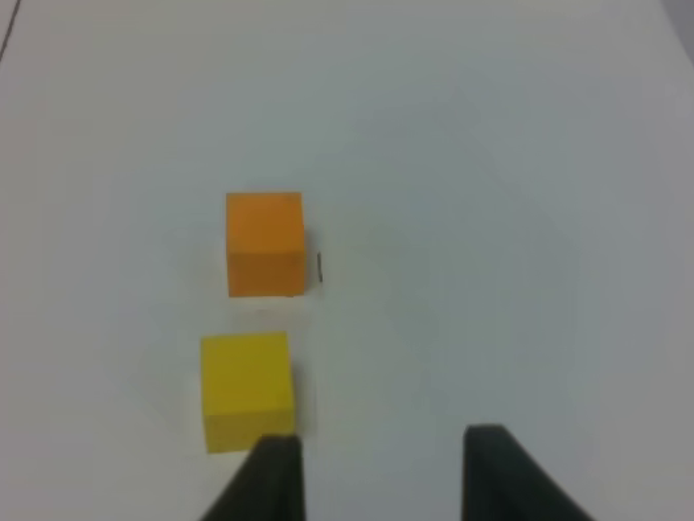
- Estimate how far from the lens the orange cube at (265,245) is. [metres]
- About 0.39 m.
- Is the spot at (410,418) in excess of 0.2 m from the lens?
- Yes.
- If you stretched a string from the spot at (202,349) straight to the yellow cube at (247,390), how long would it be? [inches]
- About 1 in.
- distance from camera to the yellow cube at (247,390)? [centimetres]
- About 35 cm.
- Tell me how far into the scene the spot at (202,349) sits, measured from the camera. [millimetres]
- About 355 mm.
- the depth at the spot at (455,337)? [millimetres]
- About 414 mm.
